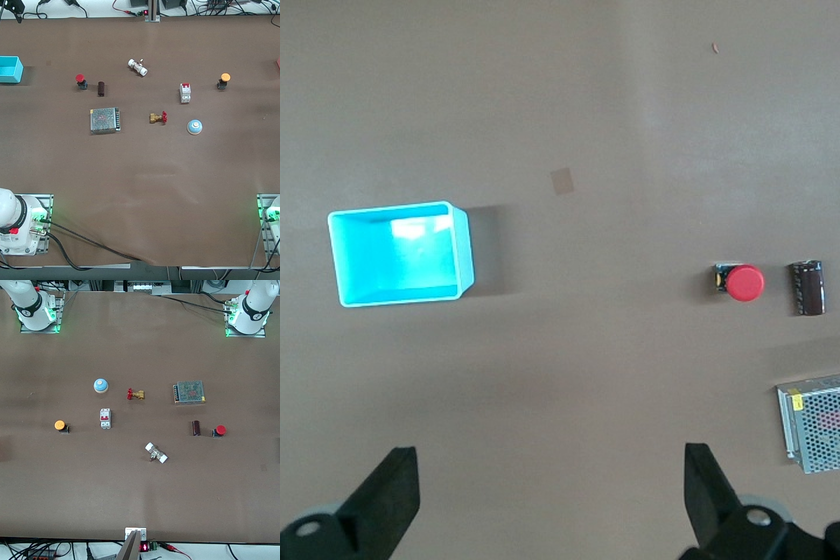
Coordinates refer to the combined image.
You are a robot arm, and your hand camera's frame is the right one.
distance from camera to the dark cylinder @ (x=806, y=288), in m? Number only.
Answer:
0.525
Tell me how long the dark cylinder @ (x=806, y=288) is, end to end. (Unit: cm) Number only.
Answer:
6.5
